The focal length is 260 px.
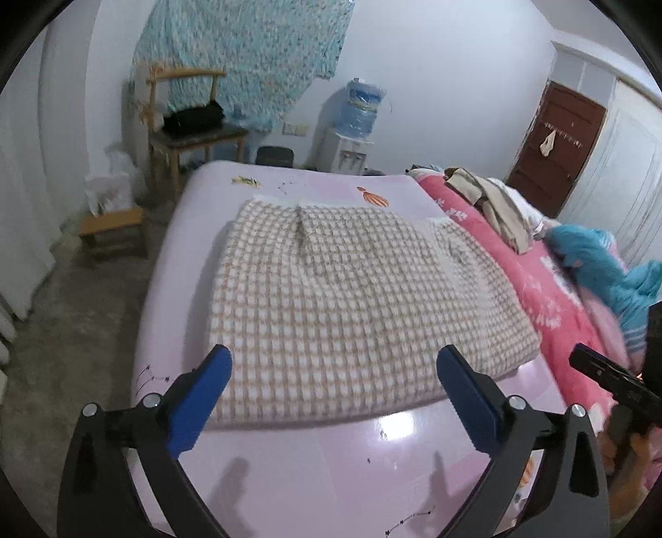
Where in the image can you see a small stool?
[110,221]

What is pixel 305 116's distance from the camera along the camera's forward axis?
1.485 m

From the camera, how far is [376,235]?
319 mm

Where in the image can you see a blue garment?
(600,265)

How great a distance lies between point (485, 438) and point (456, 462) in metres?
0.219

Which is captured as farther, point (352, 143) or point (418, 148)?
point (418, 148)

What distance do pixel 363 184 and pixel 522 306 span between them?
0.470 meters

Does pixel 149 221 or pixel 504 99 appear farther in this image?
pixel 504 99

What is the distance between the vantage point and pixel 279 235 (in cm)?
30.4

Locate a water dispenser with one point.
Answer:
(356,124)

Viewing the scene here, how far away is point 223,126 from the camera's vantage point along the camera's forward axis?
3.178 ft

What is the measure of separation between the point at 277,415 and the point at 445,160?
2.395 m

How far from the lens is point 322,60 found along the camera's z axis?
3.958 feet

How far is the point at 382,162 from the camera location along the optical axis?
1.855 meters

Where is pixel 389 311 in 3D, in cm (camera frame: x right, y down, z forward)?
(6.0, 3.3, 25.2)

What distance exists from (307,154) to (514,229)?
1.551 meters

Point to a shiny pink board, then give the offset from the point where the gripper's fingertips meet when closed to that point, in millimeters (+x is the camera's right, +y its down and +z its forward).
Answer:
[315,468], offset (-13, 132, 48)

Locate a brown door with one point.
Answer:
(555, 153)

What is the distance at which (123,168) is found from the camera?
1002 mm

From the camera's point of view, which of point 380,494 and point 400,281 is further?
point 400,281

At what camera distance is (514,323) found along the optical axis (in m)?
0.301

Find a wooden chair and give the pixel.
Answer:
(197, 141)

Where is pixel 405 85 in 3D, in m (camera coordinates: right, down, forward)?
(0.554, -1.422, 1.415)
